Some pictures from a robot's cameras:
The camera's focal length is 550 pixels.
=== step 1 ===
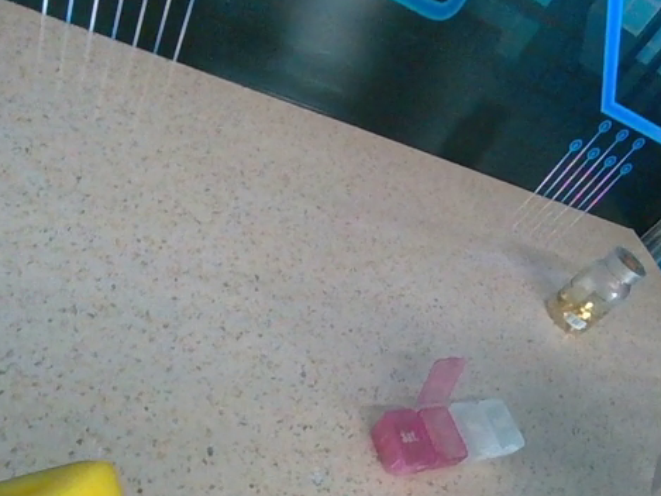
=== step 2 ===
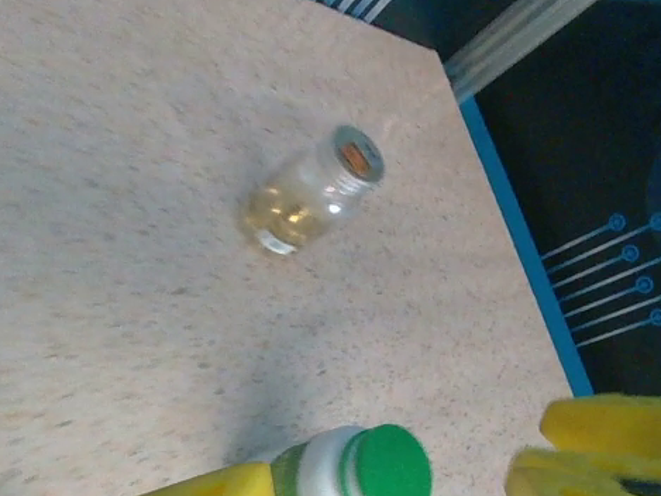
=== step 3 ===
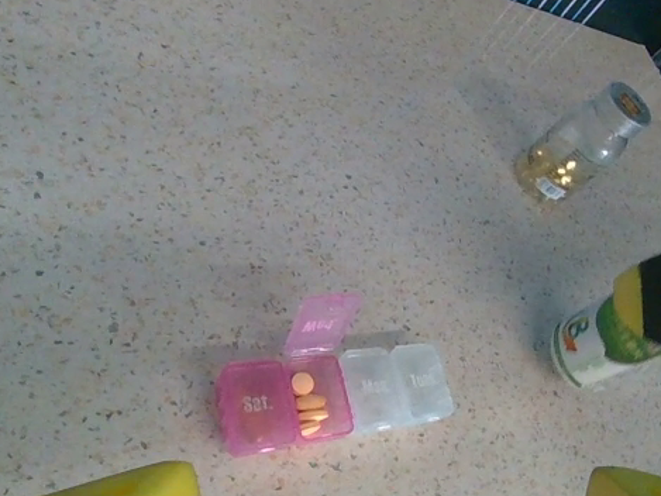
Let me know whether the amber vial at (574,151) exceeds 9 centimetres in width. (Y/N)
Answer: N.
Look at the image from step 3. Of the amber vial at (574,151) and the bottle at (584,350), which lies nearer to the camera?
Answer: The bottle.
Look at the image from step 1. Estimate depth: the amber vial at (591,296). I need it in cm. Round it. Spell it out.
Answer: Fifty-five centimetres.
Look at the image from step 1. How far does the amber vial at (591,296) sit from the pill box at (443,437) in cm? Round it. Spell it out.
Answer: Twenty-seven centimetres.
